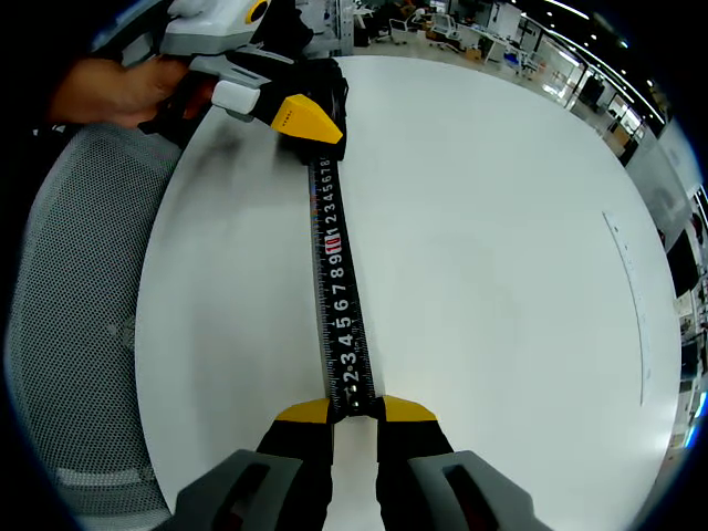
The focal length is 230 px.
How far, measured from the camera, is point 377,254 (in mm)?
153

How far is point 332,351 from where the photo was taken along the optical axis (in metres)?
0.115

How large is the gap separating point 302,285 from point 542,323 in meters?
0.179

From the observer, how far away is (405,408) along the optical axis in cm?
8.7

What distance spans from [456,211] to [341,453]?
0.186m

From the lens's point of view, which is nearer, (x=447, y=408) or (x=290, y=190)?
(x=447, y=408)

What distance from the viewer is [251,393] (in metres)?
0.126

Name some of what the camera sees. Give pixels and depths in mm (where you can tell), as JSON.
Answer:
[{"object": "mesh chair", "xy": [77, 278]}, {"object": "blade", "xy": [337, 288], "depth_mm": 127}]

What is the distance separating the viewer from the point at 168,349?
0.133 m

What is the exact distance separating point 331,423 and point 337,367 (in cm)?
3.0

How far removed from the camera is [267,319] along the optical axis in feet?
0.463

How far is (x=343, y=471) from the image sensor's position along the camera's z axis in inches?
4.33

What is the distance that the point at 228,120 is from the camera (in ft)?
0.717

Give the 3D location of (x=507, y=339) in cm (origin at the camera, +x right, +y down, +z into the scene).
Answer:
(10.2, 4.0, 13.4)

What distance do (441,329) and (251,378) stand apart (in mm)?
125

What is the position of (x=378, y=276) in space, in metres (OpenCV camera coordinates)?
(0.013, -0.003, 0.149)

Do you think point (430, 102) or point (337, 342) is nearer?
point (337, 342)

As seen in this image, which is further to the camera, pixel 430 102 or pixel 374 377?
pixel 430 102
